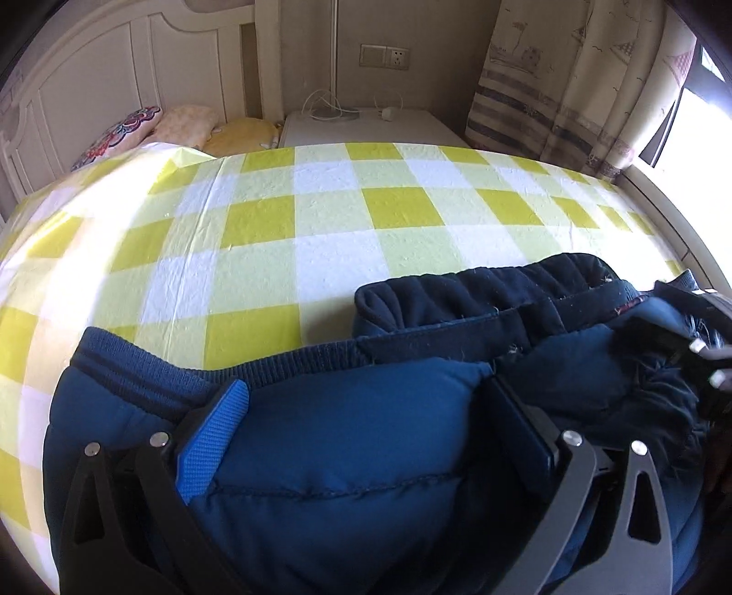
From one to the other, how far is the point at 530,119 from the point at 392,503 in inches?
35.98

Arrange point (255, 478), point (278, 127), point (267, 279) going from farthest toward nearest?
point (278, 127) > point (267, 279) > point (255, 478)

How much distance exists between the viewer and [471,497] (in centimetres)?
8.3

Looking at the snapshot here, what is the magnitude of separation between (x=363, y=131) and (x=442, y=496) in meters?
0.810

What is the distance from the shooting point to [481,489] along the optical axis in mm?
83

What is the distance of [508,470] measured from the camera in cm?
8.2

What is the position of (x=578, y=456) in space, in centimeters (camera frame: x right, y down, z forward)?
(6.0, 4.3, 5.3)

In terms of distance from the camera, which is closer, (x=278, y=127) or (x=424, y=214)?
(x=424, y=214)

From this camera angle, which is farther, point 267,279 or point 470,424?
point 267,279

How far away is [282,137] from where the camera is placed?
0.660m

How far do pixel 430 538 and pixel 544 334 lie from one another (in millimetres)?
110

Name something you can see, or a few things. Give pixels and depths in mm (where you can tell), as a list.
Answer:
- white headboard (114, 82)
- patterned curtain (571, 82)
- big blue padded jacket (357, 439): 91 mm
- yellow-checked bed sheet (330, 228): 213 mm
- white bedside cabinet (366, 123): 727 mm

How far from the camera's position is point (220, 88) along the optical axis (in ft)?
2.135

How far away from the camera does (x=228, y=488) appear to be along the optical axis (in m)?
0.080

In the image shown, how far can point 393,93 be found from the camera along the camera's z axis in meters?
0.814

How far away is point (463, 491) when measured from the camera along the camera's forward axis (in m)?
0.085

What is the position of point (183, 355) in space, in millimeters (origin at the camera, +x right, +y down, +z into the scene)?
(-107, 32, 141)

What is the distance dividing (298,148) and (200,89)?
785 mm
